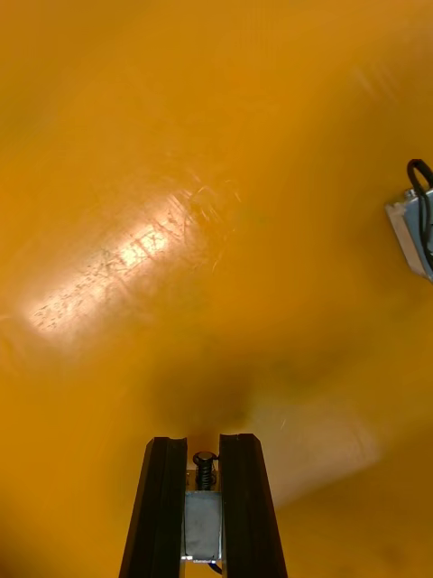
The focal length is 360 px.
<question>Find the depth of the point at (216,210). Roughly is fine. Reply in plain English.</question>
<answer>Around 99 mm.</answer>
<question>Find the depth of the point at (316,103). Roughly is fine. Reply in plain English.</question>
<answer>Around 91 mm.</answer>
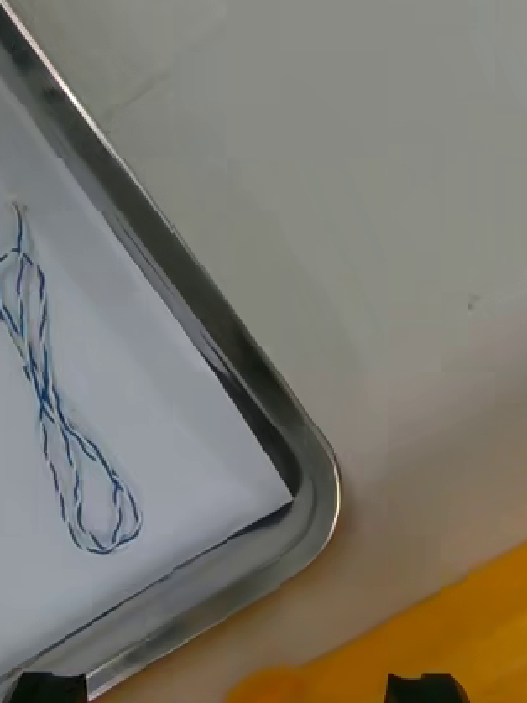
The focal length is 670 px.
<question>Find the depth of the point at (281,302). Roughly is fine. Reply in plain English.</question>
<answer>Around 265 mm.</answer>
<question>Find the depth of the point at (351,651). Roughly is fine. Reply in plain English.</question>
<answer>Around 269 mm.</answer>
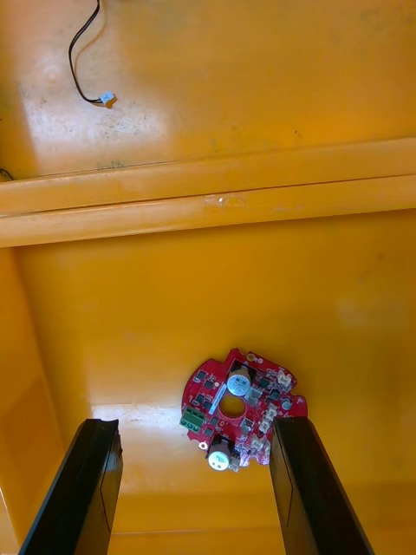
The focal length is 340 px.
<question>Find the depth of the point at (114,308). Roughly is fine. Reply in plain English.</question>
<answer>Around 242 mm.</answer>
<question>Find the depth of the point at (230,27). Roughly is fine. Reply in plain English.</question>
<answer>Around 196 mm.</answer>
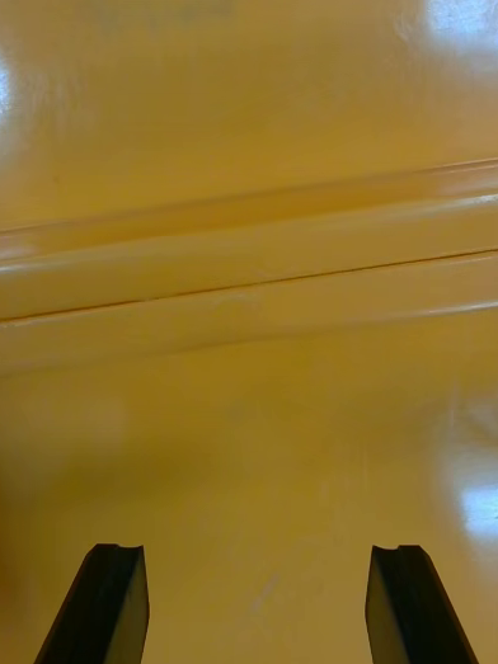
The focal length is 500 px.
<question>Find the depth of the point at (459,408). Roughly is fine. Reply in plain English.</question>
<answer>Around 206 mm.</answer>
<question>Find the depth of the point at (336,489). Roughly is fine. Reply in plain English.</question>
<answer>Around 217 mm.</answer>
